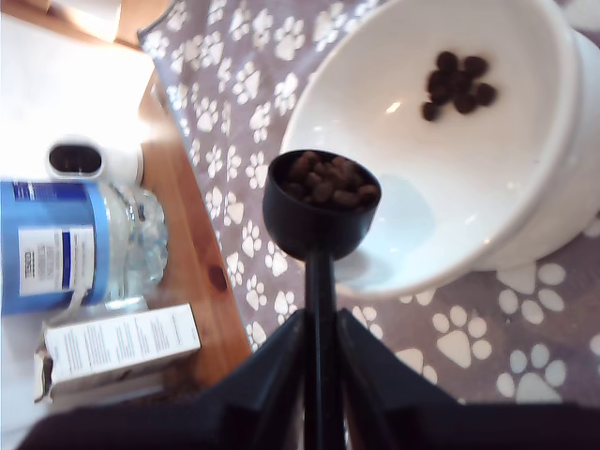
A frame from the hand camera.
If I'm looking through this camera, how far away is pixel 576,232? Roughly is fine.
About 0.18 m

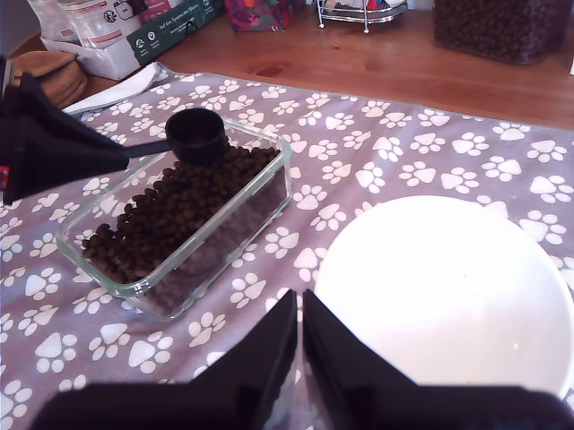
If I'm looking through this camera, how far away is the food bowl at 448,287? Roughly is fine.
About 0.25 m

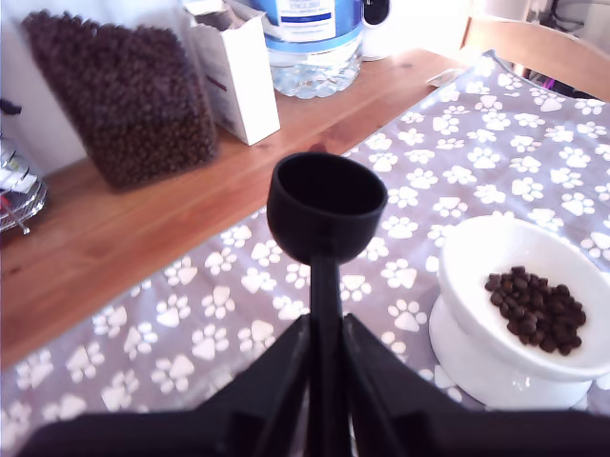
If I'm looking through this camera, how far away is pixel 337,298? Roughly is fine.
About 0.13 m

